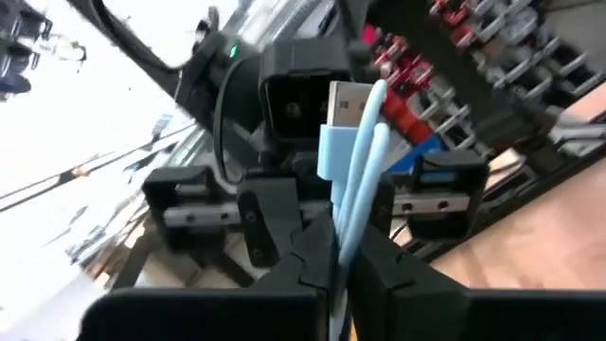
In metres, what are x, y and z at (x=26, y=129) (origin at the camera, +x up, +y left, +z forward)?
(0.366, 2.336, 2.546)

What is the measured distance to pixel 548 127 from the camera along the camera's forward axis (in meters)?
0.48

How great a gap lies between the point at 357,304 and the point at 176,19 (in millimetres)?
3811

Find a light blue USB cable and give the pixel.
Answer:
[352,161]

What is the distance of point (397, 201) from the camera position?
0.17m

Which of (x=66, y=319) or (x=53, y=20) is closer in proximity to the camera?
(x=53, y=20)

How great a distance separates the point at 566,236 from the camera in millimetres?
404

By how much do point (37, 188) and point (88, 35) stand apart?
152.4 centimetres

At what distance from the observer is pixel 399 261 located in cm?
6.7

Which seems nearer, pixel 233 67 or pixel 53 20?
pixel 233 67

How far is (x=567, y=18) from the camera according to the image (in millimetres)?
2831

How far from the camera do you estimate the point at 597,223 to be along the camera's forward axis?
385mm

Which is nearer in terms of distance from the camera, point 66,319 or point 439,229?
point 439,229

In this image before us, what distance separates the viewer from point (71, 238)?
3.46 meters

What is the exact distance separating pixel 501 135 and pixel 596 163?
0.455 feet

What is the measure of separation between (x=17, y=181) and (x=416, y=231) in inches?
144.27

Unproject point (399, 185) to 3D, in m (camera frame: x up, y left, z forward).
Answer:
(-0.007, -0.055, 0.175)

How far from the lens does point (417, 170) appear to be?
16.9cm
